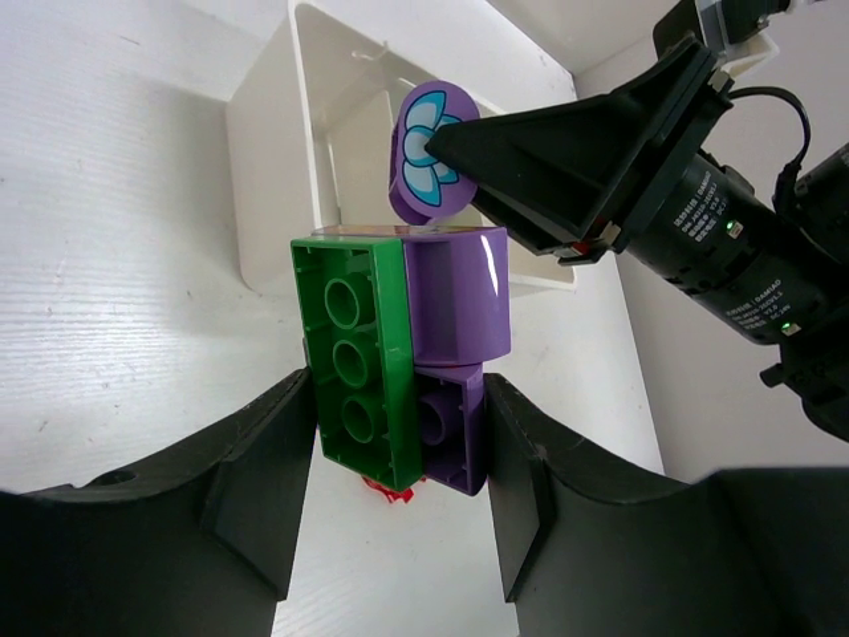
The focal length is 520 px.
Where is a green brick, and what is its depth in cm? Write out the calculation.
Location: (352, 279)
Edges: (346, 237), (369, 477)
Span in pixels = sqrt((369 - 346)^2 + (477 - 237)^2) = 241 px
Actual span: about 6.2 cm
Depth = focal length * actual span / span in pixels = 520 * 6.2 / 241 = 13.4 cm
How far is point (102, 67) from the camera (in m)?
0.272
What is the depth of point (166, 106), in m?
0.294
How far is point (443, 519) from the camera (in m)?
0.386
